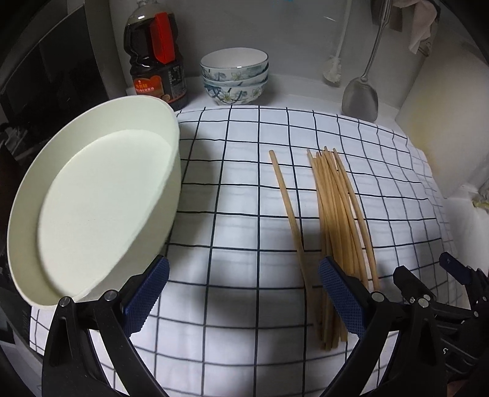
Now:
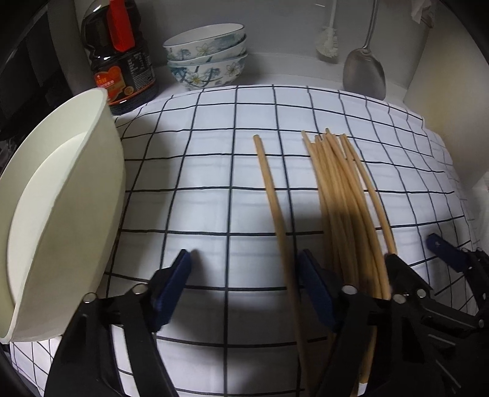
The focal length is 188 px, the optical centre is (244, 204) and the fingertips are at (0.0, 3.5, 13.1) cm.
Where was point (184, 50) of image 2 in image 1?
[221, 73]
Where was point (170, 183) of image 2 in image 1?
[214, 180]
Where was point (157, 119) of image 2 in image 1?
[196, 127]
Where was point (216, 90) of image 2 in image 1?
[243, 108]
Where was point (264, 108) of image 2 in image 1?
[280, 128]
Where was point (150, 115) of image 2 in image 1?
[189, 123]
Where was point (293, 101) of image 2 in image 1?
[302, 123]
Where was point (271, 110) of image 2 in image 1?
[285, 130]
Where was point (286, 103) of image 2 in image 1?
[297, 125]
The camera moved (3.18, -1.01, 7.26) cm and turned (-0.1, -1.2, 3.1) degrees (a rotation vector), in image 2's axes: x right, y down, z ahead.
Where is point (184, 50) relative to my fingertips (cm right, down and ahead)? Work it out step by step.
Same point in image 1: (221, 73)
Lens distortion: too large to triangulate
Depth by eye: about 16.1 cm
Right of the camera: about -7.2 cm
Down from the camera: about -18.6 cm
From the fingertips = (right, down, depth) - fingertips = (-7.2, -18.6, 16.1) - (0.0, 3.5, 13.1) = (-7.2, -22.1, 3.0) cm
Between the fingers? no
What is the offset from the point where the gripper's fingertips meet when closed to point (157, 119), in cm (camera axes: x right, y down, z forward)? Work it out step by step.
Same point in image 1: (196, 127)
Lens distortion: too large to triangulate
Depth by eye: about 19.8 cm
Right of the camera: about -10.8 cm
Down from the camera: about -10.6 cm
From the fingertips = (right, down, depth) - fingertips = (-10.8, -10.6, 19.8) - (0.0, 3.5, 13.1) = (-10.8, -14.1, 6.7) cm
Between the fingers? no
